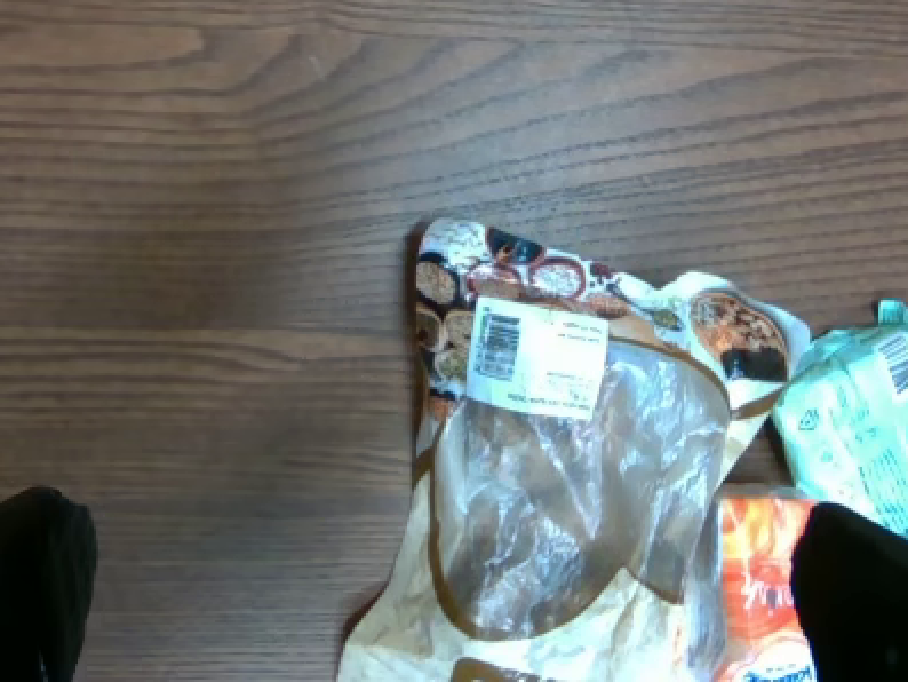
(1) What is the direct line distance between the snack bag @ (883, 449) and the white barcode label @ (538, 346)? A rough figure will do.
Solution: around 17 cm
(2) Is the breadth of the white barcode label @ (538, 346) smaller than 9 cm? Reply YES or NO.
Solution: YES
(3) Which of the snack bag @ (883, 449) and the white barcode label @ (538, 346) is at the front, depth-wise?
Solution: the white barcode label
